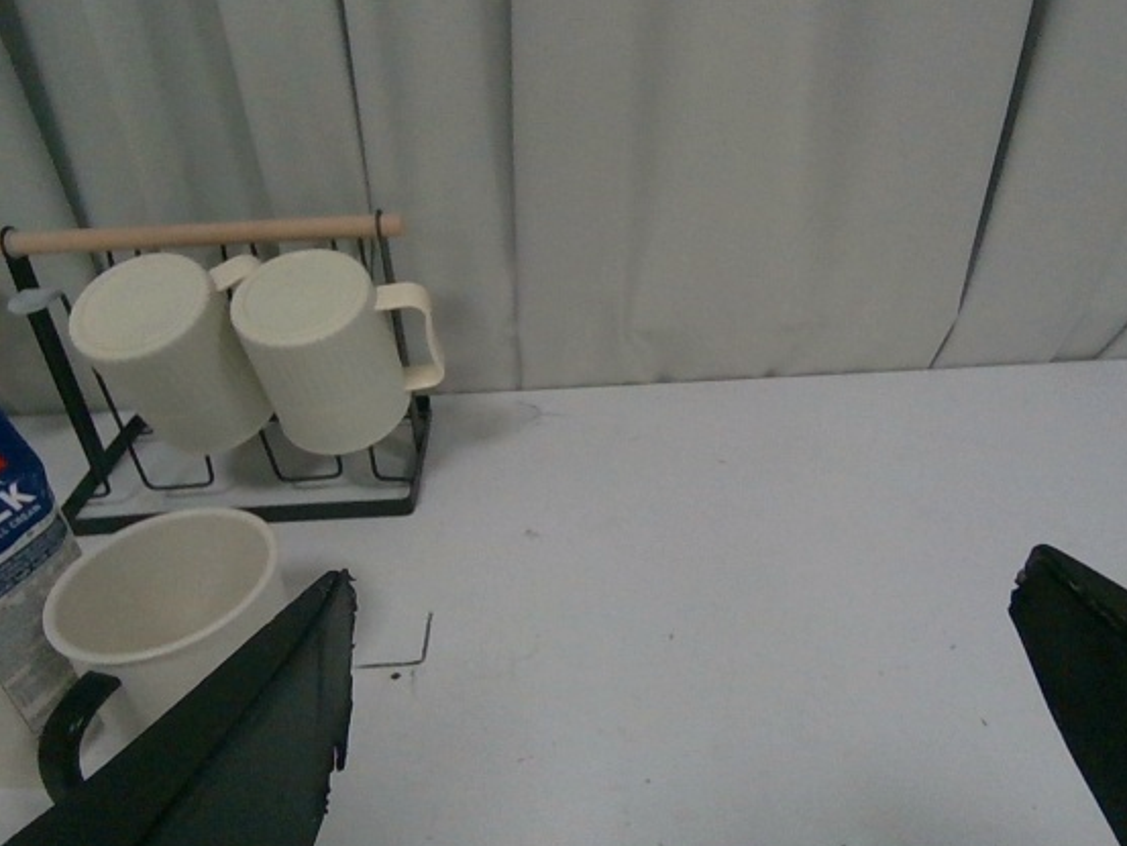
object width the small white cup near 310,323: 0.10 m
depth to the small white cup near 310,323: 0.42 m
